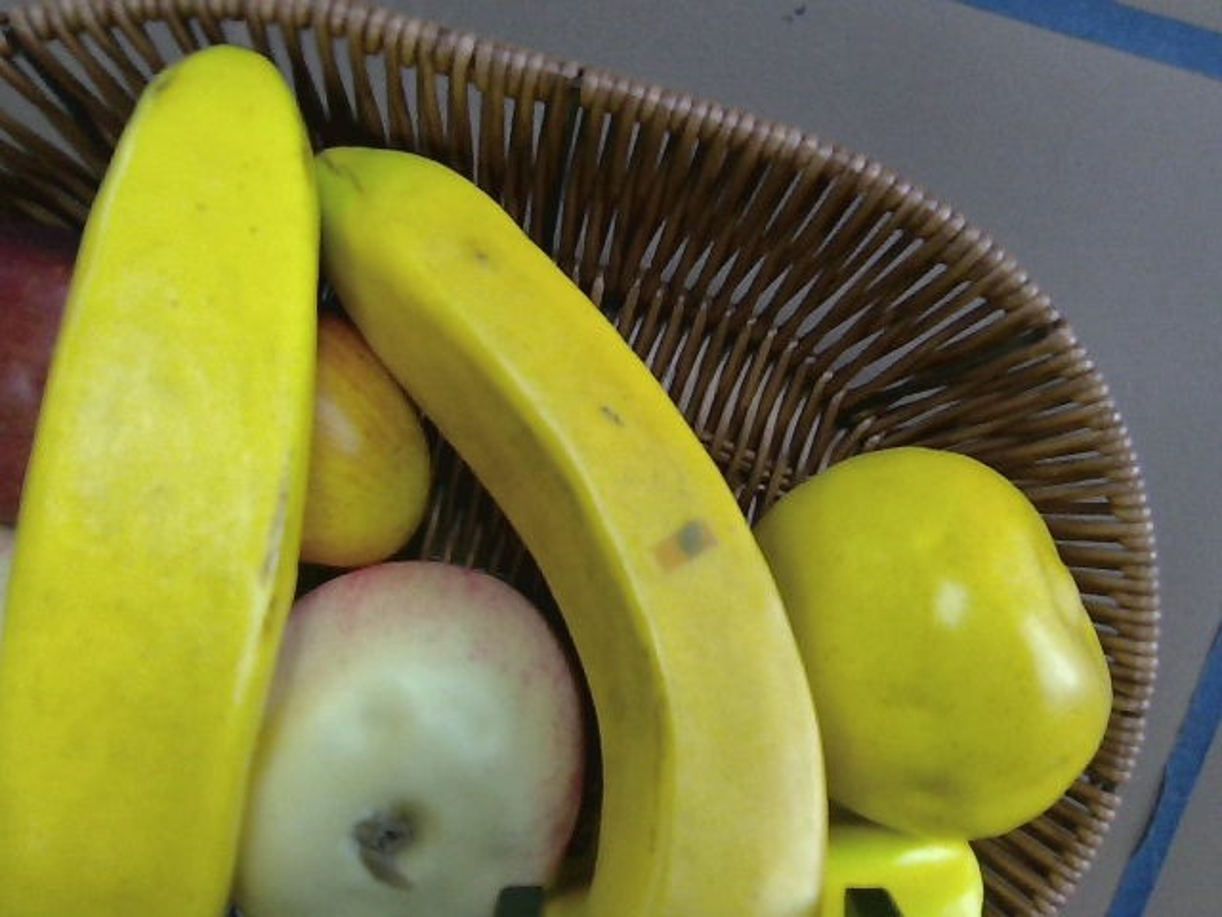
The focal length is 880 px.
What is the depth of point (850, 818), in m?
0.177
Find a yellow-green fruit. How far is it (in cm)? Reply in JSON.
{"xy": [957, 667], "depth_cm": 15.1}
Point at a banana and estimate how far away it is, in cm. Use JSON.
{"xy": [159, 524], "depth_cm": 12.3}
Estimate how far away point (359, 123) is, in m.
0.183
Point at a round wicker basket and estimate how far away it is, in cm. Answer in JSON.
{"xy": [821, 314], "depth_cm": 20.4}
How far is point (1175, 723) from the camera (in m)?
0.239
